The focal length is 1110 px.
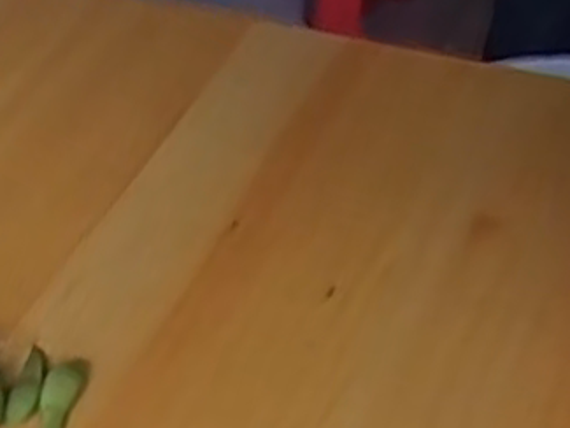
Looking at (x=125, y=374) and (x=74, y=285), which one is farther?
(x=74, y=285)

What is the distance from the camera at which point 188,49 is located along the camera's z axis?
1.680ft

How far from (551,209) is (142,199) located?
16.4 centimetres

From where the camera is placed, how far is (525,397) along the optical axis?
1.182 ft

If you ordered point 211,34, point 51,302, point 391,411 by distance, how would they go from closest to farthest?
1. point 391,411
2. point 51,302
3. point 211,34

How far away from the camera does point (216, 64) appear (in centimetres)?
50.8

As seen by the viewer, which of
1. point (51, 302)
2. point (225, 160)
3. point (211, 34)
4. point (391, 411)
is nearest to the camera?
point (391, 411)

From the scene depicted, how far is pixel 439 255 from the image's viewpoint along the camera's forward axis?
41.7cm

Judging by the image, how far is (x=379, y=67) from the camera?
510 mm

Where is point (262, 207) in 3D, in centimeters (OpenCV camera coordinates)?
(-0.9, -0.2, 44.2)

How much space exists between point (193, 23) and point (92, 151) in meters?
0.080

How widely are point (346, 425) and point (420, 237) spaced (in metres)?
0.098

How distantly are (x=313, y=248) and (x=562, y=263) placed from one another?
9.3 cm

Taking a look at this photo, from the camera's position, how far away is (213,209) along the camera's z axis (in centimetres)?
44.6

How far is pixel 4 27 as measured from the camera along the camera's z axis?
0.515m

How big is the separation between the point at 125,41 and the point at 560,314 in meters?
0.236

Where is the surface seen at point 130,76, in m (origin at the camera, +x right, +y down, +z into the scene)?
(-0.069, -0.062, 0.501)

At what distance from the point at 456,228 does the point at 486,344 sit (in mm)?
59

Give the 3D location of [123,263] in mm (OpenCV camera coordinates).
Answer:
(-61, 19, 421)

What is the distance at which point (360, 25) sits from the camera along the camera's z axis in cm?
197.2

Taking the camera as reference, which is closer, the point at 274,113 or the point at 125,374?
the point at 125,374

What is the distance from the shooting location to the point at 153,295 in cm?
39.9

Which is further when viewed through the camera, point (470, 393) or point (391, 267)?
point (391, 267)
